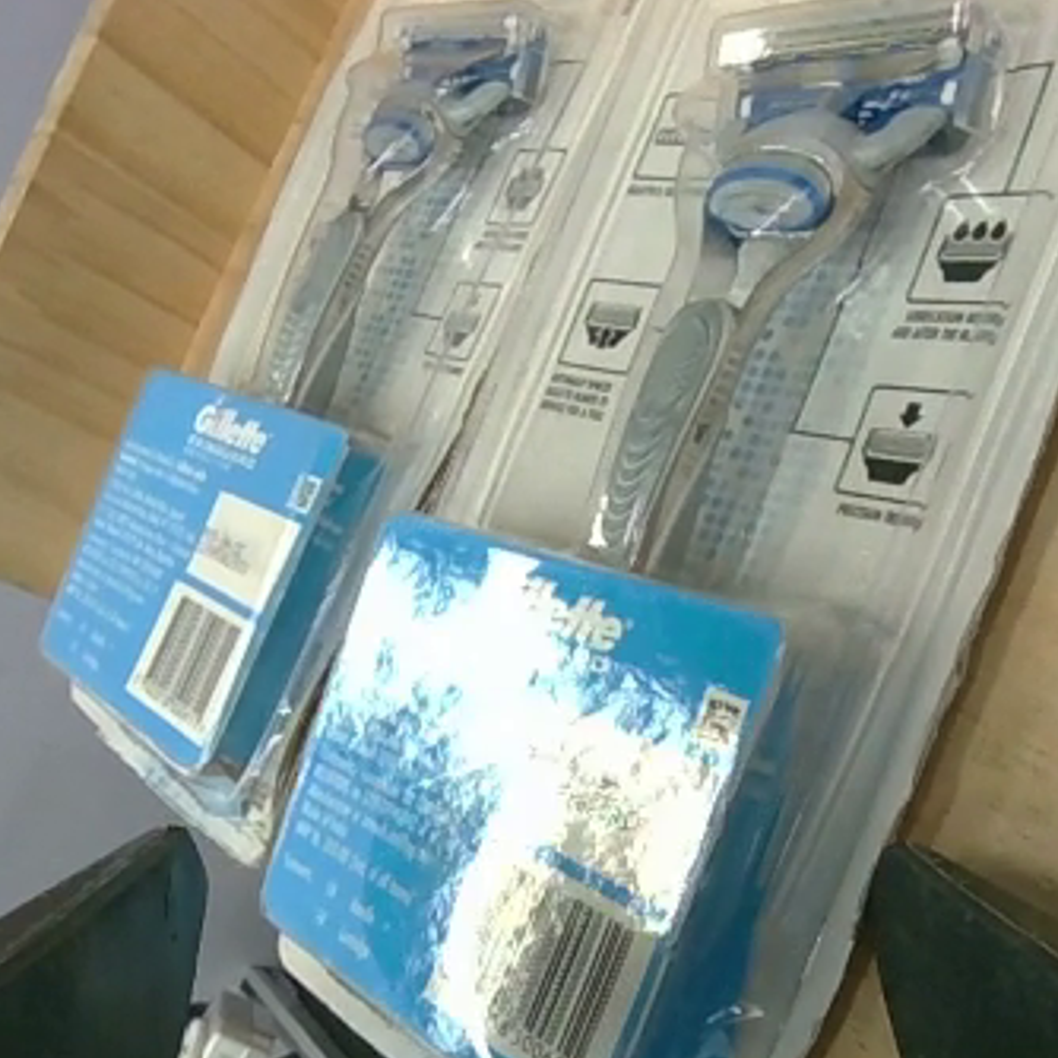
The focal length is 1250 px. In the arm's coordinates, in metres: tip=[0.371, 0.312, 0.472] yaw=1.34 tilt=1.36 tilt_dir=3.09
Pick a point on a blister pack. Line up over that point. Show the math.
Blister pack: at (774, 394)
Where the gripper would land: (591, 884)
Gap right in the picture ≈ 0.025 m
Gap up in the picture ≈ 0.072 m
Picture right, in the arm's axes = (cos(yaw), sin(yaw)) = (cos(1.34), sin(1.34)) = (0.229, 0.973)
Picture up, in the arm's axes = (-sin(yaw), cos(yaw)) = (-0.973, 0.229)
Move = gap right × picture right + gap up × picture up = 0.025 × (0.229, 0.973) + 0.072 × (-0.973, 0.229) = (-0.064, 0.041) m
Target = tip + move = (0.371, 0.312) + (-0.064, 0.041) = (0.307, 0.353) m
Length of the move = √((-0.064)² + 0.041²) = 0.076 m
Lined up before moving (within 0.02 m)? 0.076 ≥ 0.02, so no
